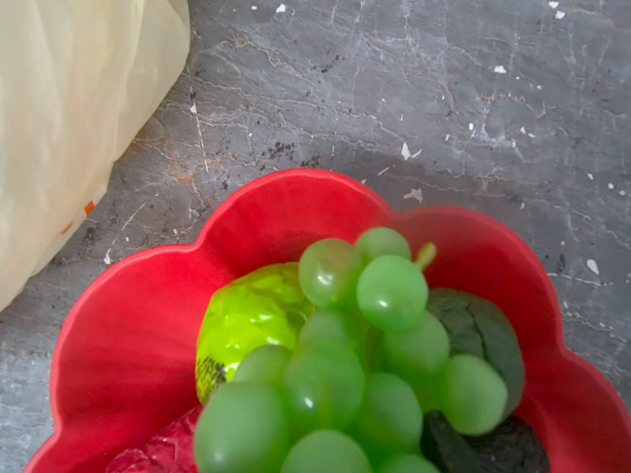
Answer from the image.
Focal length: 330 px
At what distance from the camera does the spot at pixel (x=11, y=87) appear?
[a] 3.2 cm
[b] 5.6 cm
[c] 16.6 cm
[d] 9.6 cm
[d] 9.6 cm
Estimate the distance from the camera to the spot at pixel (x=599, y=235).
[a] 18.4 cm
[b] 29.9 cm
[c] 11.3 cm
[a] 18.4 cm
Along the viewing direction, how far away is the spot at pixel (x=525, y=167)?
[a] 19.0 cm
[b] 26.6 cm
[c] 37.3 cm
[a] 19.0 cm
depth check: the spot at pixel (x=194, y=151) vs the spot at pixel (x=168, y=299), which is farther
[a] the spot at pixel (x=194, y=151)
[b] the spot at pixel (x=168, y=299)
[a] the spot at pixel (x=194, y=151)
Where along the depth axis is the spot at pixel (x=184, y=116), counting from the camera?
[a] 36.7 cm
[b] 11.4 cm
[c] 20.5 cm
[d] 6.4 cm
[c] 20.5 cm
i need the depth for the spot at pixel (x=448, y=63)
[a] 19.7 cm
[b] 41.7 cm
[a] 19.7 cm
